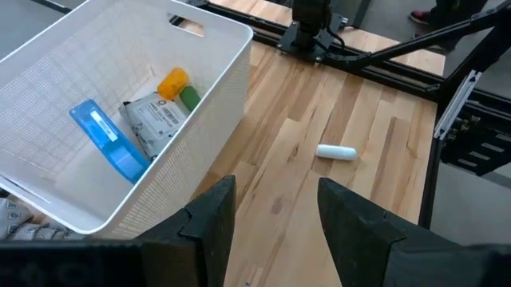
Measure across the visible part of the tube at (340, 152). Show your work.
True size: about 8.3 cm
Endpoints: (316, 150), (357, 155)
Size in the image = sqrt((357 - 316)^2 + (155 - 150)^2) = 41 px
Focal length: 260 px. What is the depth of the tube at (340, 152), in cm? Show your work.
Depth = focal length * true size / size in the image = 260 * 8.3 / 41 = 52.6 cm
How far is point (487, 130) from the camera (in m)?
0.628
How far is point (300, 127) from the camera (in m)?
0.587
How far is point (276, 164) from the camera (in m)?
0.539
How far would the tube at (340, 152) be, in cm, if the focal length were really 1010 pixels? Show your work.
Depth = focal length * true size / size in the image = 1010 * 8.3 / 41 = 204.5 cm
